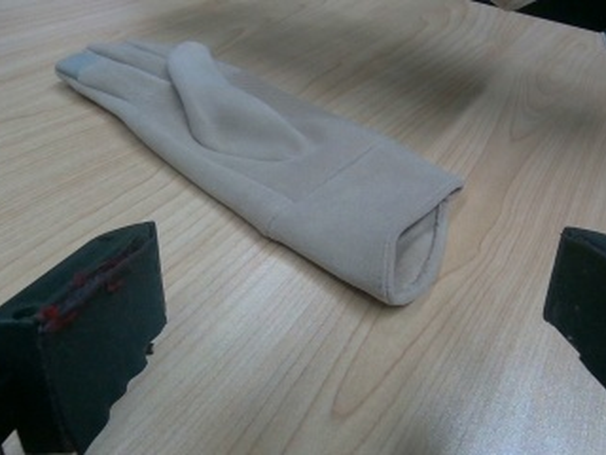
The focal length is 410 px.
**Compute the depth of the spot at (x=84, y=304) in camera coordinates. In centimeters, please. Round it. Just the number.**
6

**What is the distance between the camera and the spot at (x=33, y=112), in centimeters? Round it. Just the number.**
23

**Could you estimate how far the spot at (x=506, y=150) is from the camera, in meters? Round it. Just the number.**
0.22

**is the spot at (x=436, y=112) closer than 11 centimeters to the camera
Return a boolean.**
False

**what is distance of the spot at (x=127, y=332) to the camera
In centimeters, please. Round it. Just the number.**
8

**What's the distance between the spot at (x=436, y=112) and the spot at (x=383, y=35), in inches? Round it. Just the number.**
5

